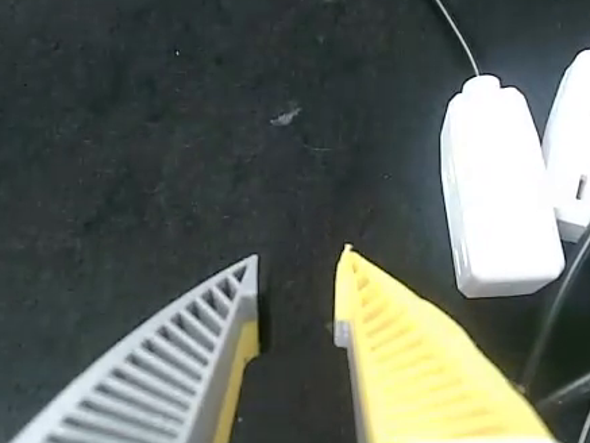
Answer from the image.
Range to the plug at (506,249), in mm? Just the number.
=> 135
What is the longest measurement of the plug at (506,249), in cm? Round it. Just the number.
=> 5
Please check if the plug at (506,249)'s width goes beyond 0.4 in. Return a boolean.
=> True
